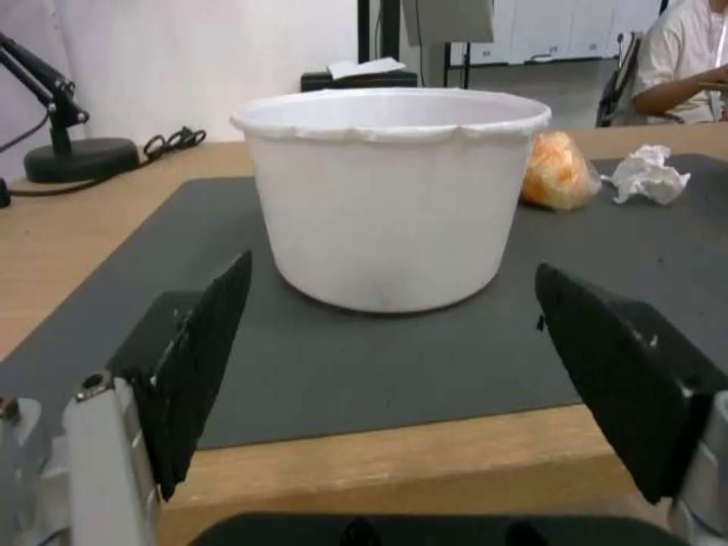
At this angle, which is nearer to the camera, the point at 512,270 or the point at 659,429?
the point at 659,429

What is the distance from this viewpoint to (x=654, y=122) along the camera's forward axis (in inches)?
67.96

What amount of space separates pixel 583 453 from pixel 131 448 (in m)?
0.178

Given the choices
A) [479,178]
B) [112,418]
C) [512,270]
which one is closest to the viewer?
[112,418]

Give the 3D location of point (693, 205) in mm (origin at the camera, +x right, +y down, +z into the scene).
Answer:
(358, -56, 397)

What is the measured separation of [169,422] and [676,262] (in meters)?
0.372

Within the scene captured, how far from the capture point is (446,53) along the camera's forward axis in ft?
8.110

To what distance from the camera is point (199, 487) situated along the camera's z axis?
0.155 meters

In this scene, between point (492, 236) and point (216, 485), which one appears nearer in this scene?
point (216, 485)

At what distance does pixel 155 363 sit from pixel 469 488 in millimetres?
137

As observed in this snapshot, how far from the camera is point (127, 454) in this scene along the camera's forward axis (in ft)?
0.212

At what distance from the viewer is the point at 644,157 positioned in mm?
416

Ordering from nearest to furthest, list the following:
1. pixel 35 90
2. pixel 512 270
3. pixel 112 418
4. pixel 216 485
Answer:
1. pixel 112 418
2. pixel 216 485
3. pixel 512 270
4. pixel 35 90

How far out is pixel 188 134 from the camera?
0.690 metres

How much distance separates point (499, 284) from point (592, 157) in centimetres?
43.6

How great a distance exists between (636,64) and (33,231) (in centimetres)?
233.7

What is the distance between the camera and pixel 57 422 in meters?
0.180

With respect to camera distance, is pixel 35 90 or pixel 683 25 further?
pixel 683 25

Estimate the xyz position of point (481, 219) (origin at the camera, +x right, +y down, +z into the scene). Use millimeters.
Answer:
(75, -26, 233)

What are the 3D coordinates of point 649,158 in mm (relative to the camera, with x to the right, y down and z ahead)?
(319, -97, 408)

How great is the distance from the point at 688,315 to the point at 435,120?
237mm

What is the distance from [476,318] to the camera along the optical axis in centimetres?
24.8

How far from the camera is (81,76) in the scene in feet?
2.359
